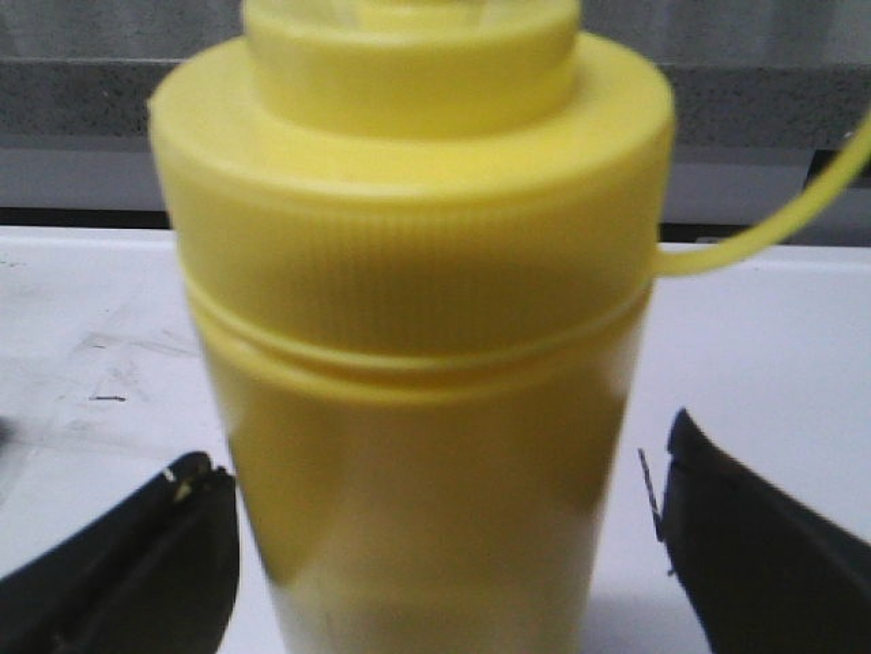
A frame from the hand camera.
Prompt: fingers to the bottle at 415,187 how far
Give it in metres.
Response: About 0.070m

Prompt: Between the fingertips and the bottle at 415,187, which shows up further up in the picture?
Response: The bottle at 415,187

